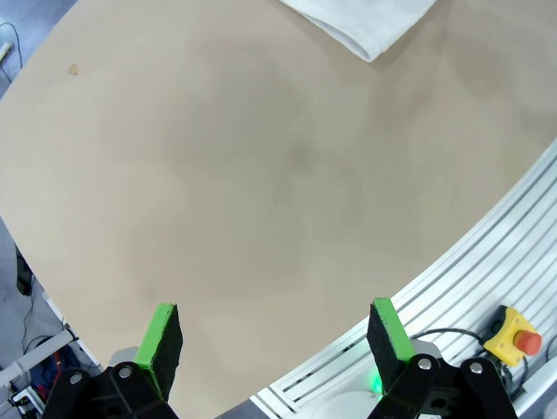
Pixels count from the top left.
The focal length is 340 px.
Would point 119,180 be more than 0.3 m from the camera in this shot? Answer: Yep.
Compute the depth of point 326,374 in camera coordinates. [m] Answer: Approximately 0.523 m.
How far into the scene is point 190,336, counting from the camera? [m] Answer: Approximately 0.396 m.
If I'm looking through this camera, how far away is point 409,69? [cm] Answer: Approximately 34.9 cm.
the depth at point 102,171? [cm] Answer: Approximately 39.1 cm.
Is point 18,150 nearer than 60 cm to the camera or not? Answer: Yep.
